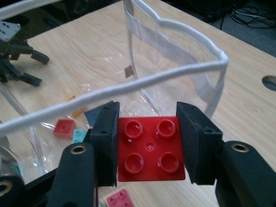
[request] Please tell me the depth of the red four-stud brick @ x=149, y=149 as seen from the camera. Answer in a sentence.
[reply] The distance from the camera to the red four-stud brick @ x=149, y=149 comes out to 92 mm.
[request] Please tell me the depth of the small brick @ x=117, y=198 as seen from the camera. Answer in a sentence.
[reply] The distance from the camera to the small brick @ x=117, y=198 comes out to 277 mm.
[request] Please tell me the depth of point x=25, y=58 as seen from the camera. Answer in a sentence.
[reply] The distance from the camera to point x=25, y=58 comes out to 487 mm.
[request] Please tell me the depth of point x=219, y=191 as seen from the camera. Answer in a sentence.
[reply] The distance from the camera to point x=219, y=191 comes out to 70 mm.
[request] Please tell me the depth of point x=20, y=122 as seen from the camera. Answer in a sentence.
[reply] The distance from the camera to point x=20, y=122 comes out to 127 mm.
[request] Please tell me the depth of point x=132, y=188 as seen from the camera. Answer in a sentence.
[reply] The distance from the camera to point x=132, y=188 comes out to 295 mm.
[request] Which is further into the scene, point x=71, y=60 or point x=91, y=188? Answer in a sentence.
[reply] Of point x=71, y=60 and point x=91, y=188, the one farther from the camera is point x=71, y=60.
